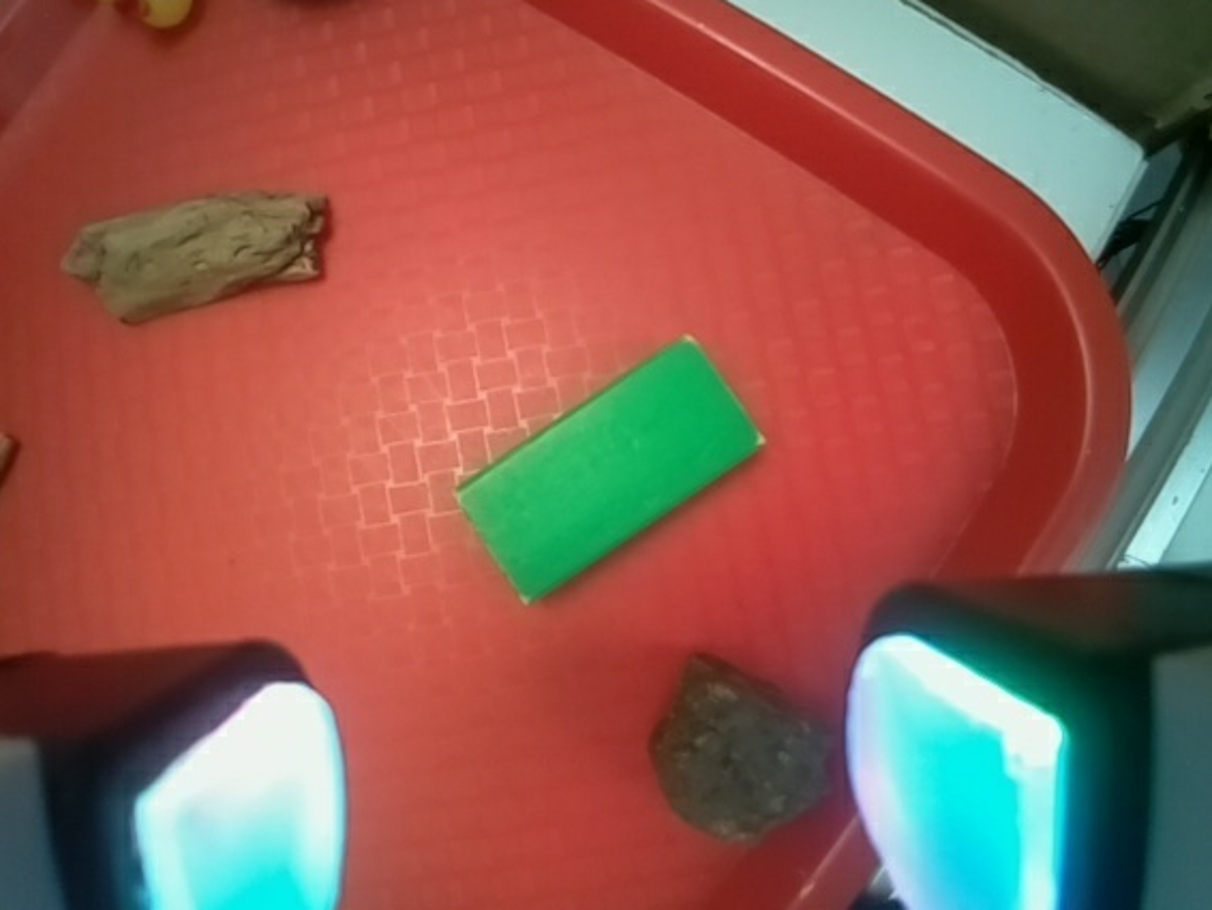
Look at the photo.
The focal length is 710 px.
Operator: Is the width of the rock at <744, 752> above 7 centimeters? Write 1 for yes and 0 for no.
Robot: 0
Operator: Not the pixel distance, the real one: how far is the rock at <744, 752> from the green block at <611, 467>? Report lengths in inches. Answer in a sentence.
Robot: A string stretched from the rock at <744, 752> to the green block at <611, 467> would measure 2.4 inches.
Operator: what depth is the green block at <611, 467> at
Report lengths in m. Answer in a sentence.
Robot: Along the camera's viewing axis, the green block at <611, 467> is 0.147 meters out.
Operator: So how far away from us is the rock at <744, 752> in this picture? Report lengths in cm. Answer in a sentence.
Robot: The camera is separated from the rock at <744, 752> by 12.7 centimeters.
